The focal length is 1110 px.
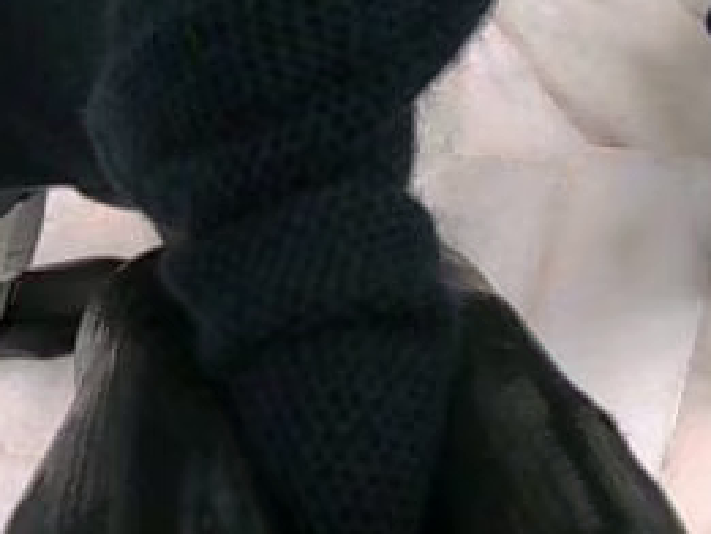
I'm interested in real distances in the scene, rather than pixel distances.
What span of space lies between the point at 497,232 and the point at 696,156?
16.2 cm

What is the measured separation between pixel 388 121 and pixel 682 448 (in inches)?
29.56

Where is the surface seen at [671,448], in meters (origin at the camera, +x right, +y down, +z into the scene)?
(0.211, 0.124, 0.771)

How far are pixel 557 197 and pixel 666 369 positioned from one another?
0.145m

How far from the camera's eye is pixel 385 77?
6.4 cm

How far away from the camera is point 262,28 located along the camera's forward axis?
0.061m

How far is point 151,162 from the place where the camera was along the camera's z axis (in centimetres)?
6.6

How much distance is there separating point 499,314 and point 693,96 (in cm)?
84.3

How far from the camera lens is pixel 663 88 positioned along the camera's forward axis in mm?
870

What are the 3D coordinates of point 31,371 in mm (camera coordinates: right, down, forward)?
(-242, 78, 793)

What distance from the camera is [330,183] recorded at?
0.064 meters

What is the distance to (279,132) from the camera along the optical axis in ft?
0.208

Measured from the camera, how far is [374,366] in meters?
0.063

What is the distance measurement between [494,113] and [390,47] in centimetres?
80.4

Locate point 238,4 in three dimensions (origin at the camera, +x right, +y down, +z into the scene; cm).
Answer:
(-0.7, -1.4, 6.1)

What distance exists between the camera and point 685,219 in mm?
833

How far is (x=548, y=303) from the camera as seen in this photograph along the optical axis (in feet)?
2.631
